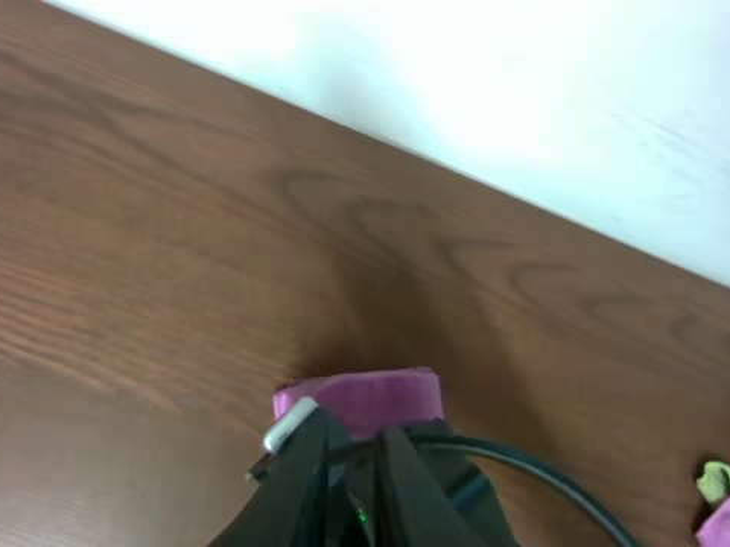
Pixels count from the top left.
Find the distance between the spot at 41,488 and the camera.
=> 15 in
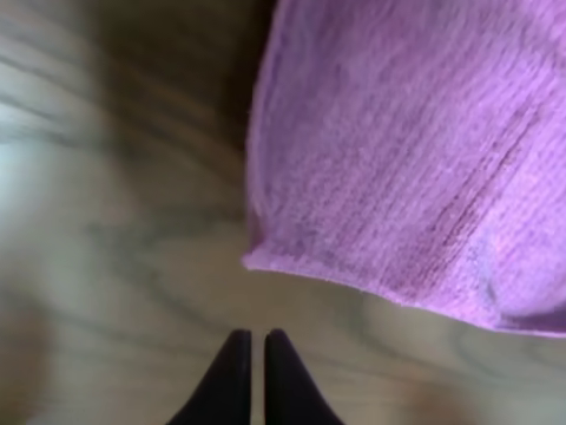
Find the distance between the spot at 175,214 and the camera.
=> 5 in
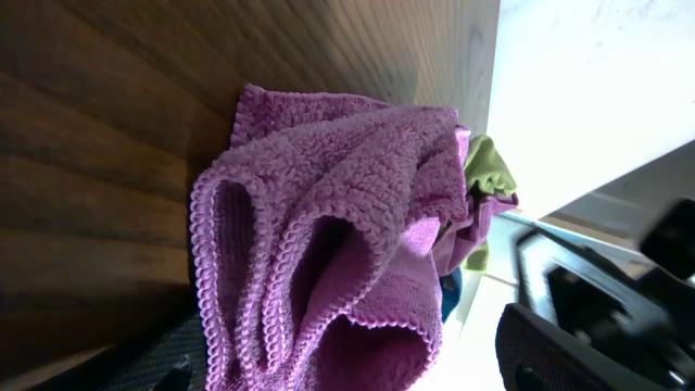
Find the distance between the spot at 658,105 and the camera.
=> 23 in
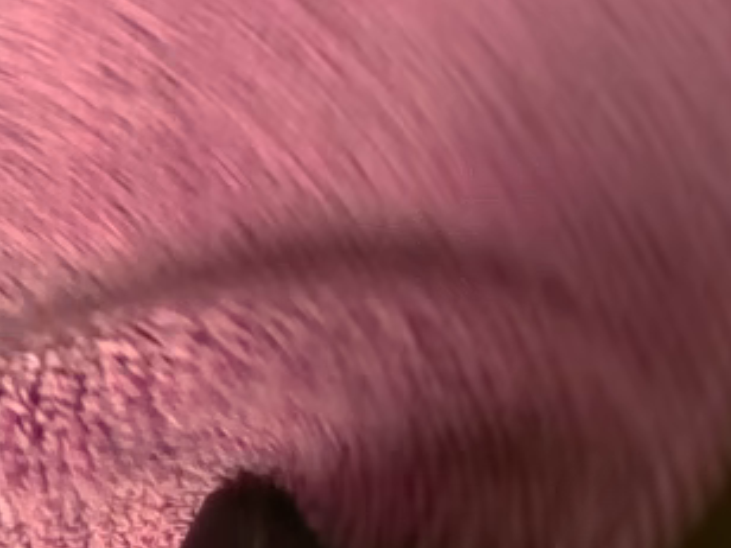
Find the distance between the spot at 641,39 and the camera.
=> 3 in
